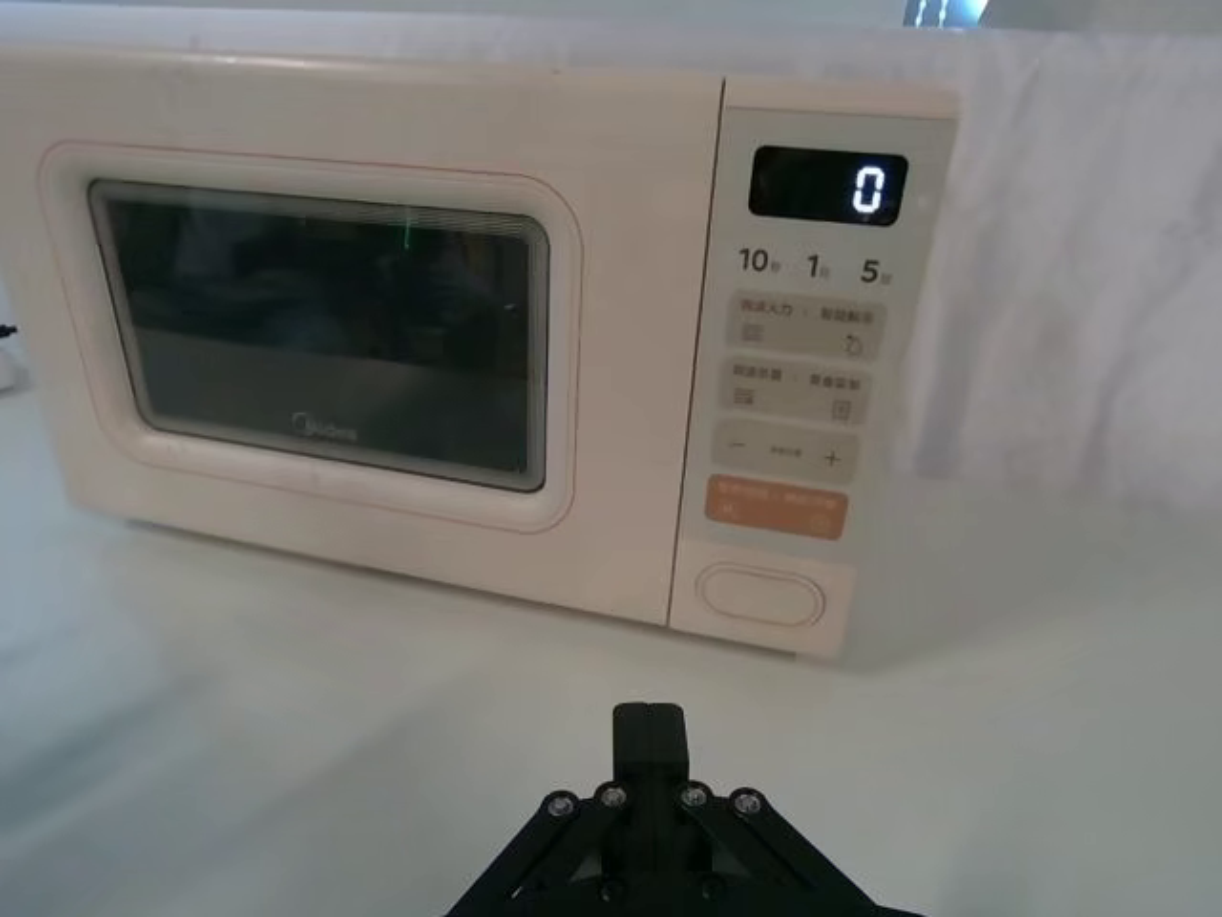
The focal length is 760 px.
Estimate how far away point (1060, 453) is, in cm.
59.5
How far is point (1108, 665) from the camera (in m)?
0.370
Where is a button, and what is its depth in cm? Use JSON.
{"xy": [749, 593], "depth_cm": 33.8}
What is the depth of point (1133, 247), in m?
0.529
